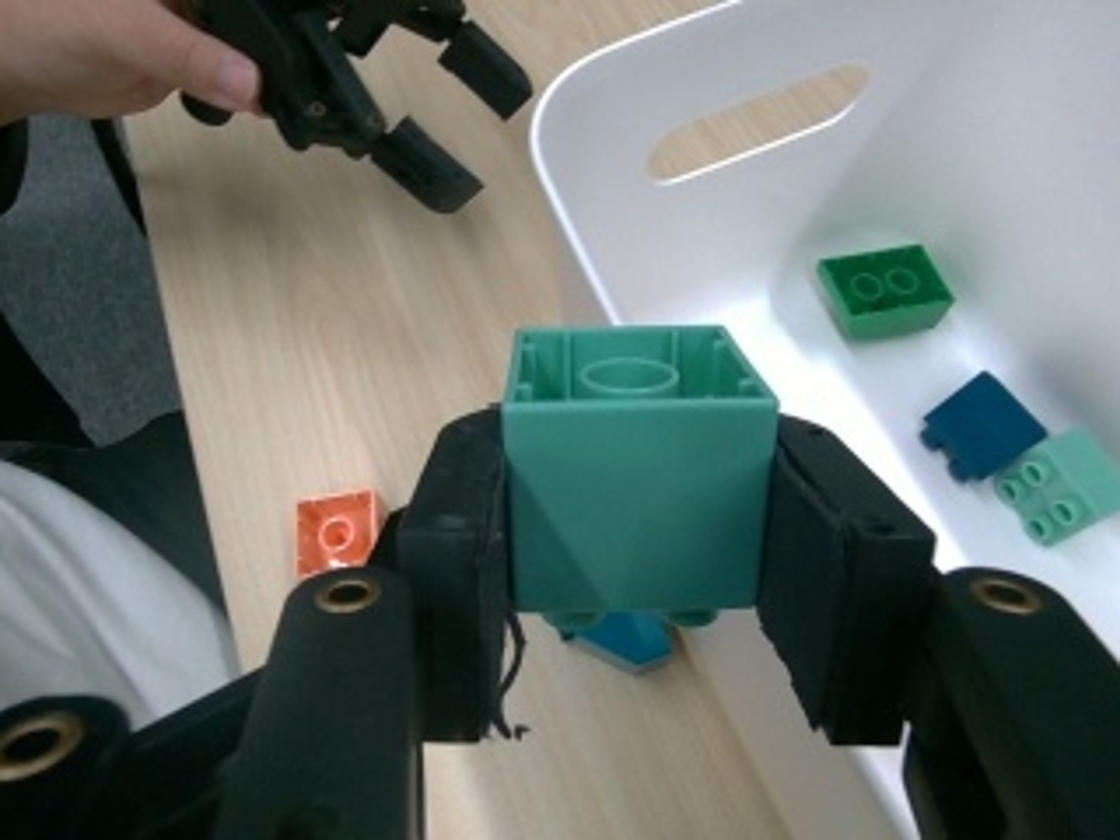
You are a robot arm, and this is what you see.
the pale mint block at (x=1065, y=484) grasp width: 3.6 cm
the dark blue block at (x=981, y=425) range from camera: 28.4 cm
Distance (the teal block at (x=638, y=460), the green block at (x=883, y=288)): 26.6 cm
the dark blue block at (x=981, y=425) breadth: 3.1 cm
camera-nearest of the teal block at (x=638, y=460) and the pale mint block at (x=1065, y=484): The teal block
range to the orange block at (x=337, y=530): 29.2 cm
